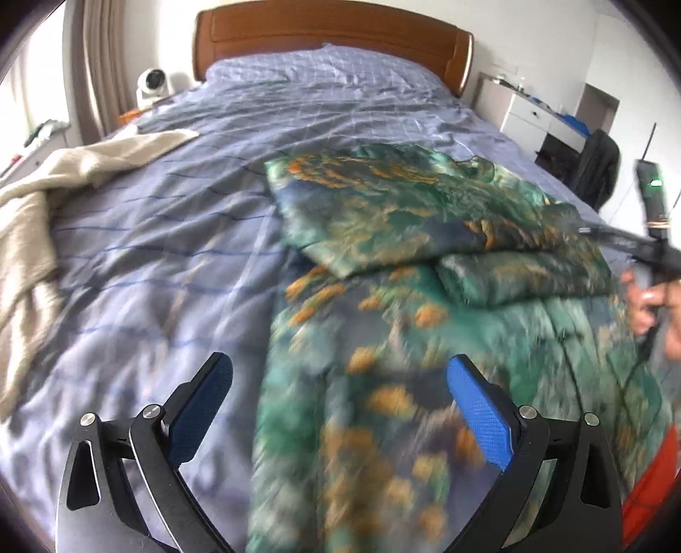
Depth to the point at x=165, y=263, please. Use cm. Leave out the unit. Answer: 20.5
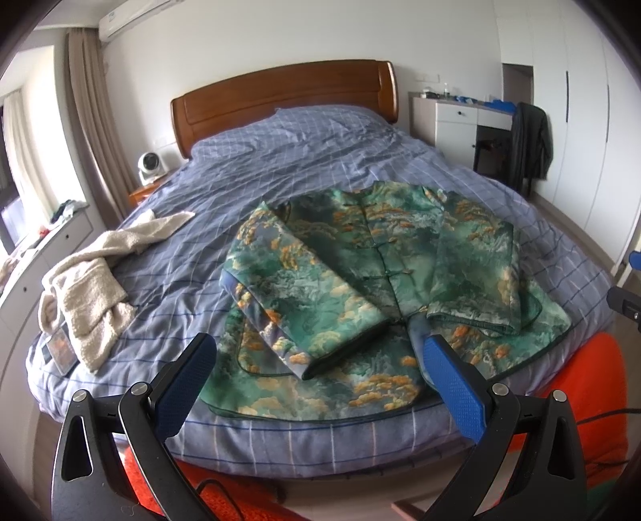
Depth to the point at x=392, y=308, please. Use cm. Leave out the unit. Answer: 35.2
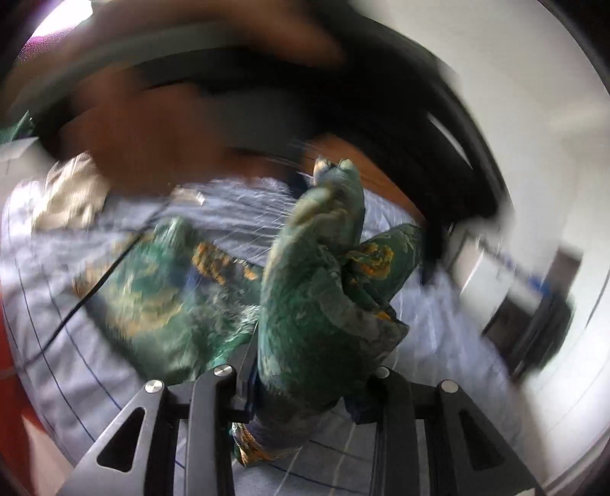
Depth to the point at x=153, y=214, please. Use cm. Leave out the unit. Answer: 50.8
